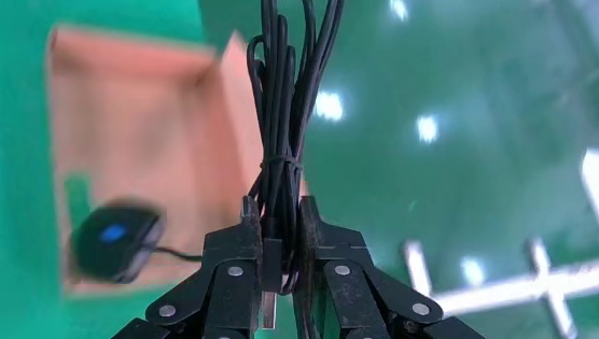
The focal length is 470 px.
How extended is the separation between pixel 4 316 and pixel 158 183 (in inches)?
7.30

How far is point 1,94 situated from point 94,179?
114 mm

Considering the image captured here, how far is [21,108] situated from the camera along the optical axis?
41.6cm

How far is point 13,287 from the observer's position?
1.176 feet

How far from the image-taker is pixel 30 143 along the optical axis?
40.9 cm

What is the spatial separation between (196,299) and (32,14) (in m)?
0.474

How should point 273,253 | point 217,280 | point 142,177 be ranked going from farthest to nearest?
point 142,177, point 273,253, point 217,280

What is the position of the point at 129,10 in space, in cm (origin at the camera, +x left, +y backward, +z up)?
(19.5, -53.2, 18.2)

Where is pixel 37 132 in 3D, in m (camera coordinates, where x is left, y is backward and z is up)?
(0.244, -0.416, 0.035)

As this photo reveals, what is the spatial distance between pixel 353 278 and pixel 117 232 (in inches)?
12.91

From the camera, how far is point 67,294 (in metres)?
0.381

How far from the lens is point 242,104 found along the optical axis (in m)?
0.516

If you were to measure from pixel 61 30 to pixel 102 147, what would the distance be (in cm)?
11.6

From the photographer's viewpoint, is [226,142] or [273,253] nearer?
[273,253]

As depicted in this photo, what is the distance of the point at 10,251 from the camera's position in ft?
1.203

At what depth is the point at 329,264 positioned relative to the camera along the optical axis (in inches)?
4.61

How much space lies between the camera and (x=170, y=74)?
0.519m

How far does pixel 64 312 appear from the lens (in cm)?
37.4

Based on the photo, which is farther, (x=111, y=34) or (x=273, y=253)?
(x=111, y=34)

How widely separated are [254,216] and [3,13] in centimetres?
43.8

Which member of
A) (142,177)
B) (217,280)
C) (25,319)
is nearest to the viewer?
(217,280)

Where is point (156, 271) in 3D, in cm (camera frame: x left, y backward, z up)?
(13.5, -42.7, -9.7)

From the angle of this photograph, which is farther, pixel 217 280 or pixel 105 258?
pixel 105 258
